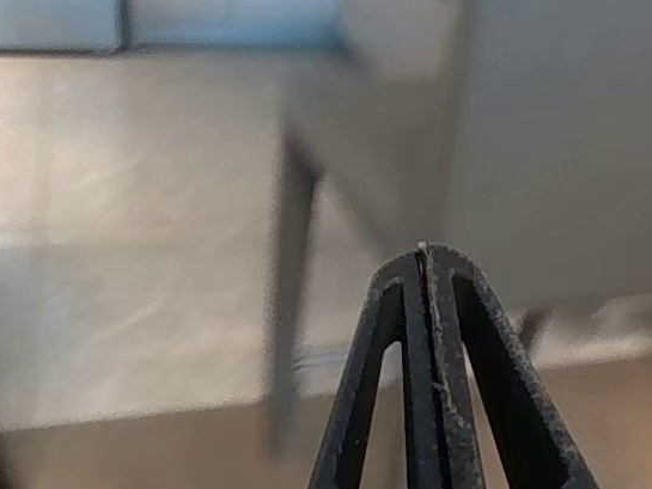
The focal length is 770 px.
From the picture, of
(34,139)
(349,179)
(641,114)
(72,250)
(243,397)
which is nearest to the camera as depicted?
(641,114)

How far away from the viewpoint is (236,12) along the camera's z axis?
9.009 ft

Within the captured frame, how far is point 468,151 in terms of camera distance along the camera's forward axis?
1.586ft

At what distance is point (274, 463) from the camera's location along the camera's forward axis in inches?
44.57

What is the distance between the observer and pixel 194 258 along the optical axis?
1.59m

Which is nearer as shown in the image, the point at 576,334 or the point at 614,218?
the point at 614,218

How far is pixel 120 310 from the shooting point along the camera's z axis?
1.42 meters

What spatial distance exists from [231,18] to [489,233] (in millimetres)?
2402

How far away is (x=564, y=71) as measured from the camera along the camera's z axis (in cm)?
46.9

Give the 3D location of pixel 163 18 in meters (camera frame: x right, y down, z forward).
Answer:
(-0.546, -0.759, 2.702)

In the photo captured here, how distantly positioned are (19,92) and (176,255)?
1.00 meters

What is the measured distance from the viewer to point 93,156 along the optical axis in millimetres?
1962

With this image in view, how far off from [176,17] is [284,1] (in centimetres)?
37.3

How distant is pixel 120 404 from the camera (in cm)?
121.6

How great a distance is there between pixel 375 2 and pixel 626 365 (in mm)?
1480

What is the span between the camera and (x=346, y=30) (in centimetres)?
272.8

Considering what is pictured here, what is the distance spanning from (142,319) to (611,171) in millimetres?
1046

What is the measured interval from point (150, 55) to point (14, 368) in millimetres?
1586

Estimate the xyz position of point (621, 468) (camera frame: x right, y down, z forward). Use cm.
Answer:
(46.2, 35.0, 116.3)

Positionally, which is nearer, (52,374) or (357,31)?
(52,374)

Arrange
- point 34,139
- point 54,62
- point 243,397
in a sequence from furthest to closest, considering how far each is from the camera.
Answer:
point 54,62, point 34,139, point 243,397

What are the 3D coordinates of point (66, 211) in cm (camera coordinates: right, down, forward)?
(-56.2, -6.9, 171.7)

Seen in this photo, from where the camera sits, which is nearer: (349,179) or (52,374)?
(349,179)
